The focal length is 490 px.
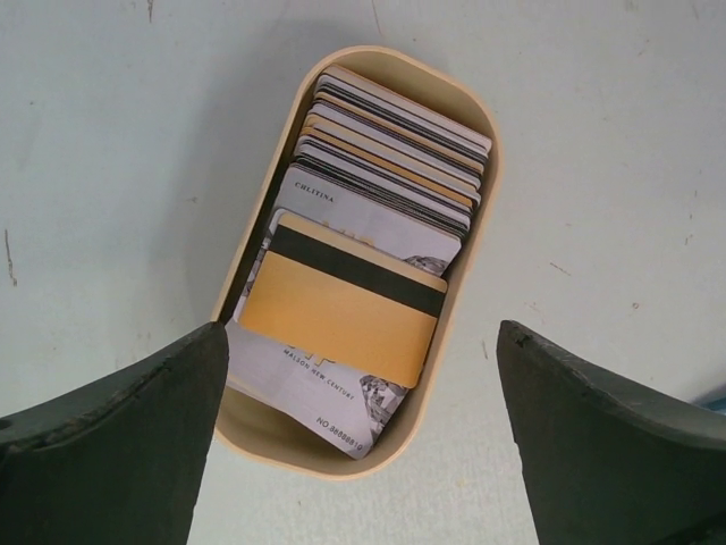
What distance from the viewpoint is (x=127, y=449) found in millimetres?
87

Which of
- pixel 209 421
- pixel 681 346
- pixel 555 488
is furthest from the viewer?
pixel 681 346

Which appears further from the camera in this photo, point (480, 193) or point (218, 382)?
point (480, 193)

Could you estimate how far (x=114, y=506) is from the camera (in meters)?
0.083

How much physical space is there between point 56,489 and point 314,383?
153 millimetres

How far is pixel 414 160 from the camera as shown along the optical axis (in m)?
0.222

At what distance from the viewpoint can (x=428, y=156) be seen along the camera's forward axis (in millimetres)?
224

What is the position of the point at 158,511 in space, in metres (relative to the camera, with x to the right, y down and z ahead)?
(-0.042, 0.049, 0.100)

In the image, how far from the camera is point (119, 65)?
0.766ft

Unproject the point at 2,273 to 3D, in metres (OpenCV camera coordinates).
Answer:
(-0.163, 0.000, 0.220)

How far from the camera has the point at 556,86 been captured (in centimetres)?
28.9

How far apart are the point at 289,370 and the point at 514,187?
164mm

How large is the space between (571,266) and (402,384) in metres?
0.135

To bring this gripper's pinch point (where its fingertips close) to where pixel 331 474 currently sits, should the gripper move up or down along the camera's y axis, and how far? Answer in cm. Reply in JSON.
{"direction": "down", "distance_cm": 6.8}

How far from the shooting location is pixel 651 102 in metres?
0.304

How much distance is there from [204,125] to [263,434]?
151 mm

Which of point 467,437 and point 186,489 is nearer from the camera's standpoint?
point 186,489

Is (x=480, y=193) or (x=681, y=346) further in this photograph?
(x=681, y=346)

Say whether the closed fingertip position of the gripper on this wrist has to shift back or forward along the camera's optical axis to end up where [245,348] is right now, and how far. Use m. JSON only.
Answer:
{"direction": "forward", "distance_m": 0.061}

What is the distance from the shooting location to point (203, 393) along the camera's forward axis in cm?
12.6

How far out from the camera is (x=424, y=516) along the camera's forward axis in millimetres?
263

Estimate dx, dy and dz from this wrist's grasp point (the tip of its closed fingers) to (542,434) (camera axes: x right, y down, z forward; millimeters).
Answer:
(42, 19, -38)

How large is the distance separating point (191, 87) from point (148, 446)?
0.197 meters

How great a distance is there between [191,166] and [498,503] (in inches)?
9.67

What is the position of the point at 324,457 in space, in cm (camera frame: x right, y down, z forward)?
(-1.7, 8.3, 22.0)

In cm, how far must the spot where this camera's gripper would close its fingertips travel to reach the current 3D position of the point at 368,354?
7.4

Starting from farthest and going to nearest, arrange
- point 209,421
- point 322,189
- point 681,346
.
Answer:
point 681,346 → point 322,189 → point 209,421
